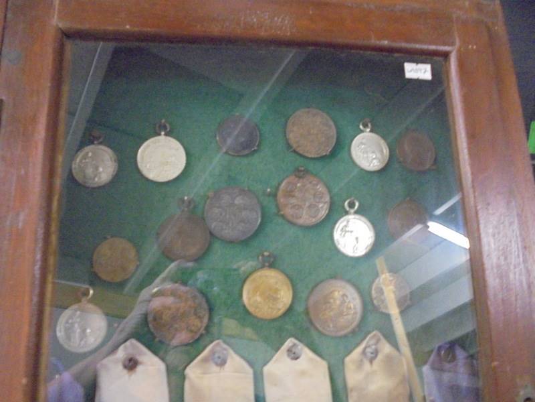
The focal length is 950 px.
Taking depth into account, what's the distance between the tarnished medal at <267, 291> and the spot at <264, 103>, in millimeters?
140 mm

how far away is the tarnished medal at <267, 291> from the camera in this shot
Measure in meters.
0.686 m

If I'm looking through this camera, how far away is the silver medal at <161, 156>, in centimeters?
69.0 cm

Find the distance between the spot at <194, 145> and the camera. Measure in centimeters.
69.9 cm

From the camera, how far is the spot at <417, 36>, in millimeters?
661 mm

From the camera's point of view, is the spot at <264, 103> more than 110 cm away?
no

